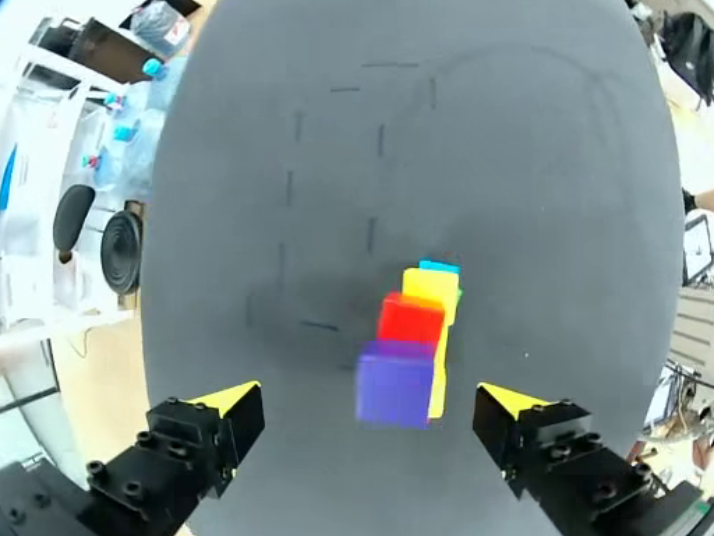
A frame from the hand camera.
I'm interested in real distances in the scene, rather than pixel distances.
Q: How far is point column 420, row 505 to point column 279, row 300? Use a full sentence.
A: The actual distance between point column 420, row 505 and point column 279, row 300 is close to 28.5 cm.
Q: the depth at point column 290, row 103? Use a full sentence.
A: Point column 290, row 103 lies at roughly 26.9 cm from the camera.
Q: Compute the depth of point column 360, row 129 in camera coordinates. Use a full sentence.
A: The camera sees point column 360, row 129 at a depth of 25.6 cm.
